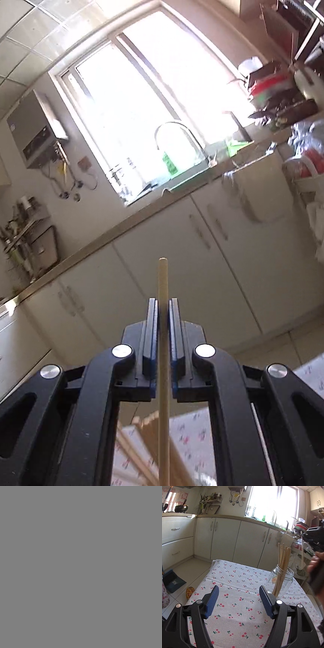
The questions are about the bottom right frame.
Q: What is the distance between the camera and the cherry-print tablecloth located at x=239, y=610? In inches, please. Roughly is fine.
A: 7 inches
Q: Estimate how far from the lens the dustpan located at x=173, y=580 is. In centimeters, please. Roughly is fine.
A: 54 centimeters
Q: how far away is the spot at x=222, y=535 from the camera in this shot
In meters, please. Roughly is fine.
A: 0.98 meters
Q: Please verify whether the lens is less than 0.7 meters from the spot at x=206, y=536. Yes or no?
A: no
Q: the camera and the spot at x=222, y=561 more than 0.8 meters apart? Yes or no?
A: no
